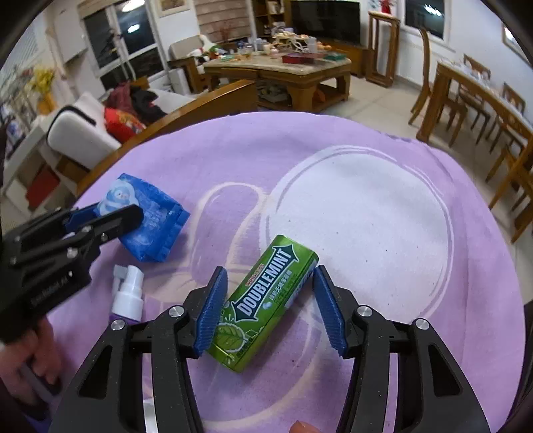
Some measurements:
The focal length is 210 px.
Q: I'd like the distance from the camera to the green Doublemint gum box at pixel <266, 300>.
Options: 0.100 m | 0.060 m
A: 0.100 m
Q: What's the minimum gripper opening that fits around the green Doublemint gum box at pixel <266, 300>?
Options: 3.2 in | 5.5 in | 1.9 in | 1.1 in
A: 1.1 in
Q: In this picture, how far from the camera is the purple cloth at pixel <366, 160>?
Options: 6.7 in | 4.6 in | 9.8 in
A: 6.7 in
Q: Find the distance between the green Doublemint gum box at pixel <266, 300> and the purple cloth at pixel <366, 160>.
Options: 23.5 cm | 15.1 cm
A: 15.1 cm
